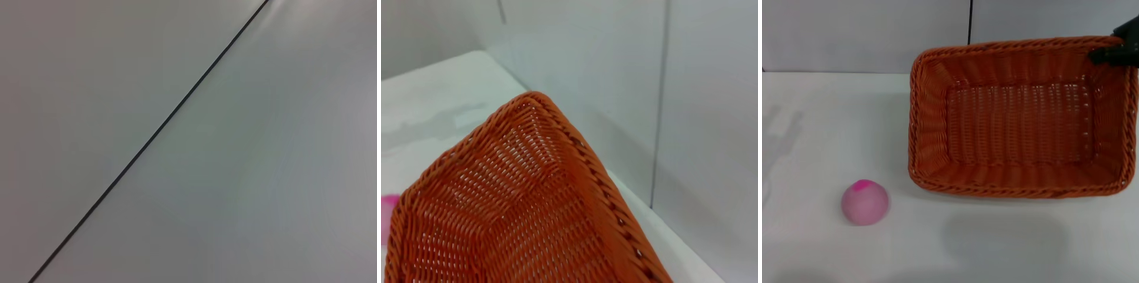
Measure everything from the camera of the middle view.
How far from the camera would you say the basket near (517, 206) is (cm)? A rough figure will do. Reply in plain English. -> In camera coordinates, the basket near (517, 206) has a depth of 49 centimetres.
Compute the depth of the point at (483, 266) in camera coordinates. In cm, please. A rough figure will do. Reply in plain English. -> Seen from the camera, the point at (483, 266) lies at a depth of 44 centimetres.
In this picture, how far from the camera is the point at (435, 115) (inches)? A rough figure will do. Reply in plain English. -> In camera coordinates, the point at (435, 115) has a depth of 27 inches.
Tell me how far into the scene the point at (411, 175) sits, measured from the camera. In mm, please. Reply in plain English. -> From the lens, the point at (411, 175) is about 566 millimetres away.
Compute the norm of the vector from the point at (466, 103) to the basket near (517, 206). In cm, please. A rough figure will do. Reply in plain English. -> From the point at (466, 103) to the basket near (517, 206) it is 31 centimetres.
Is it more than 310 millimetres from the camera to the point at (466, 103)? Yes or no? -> yes
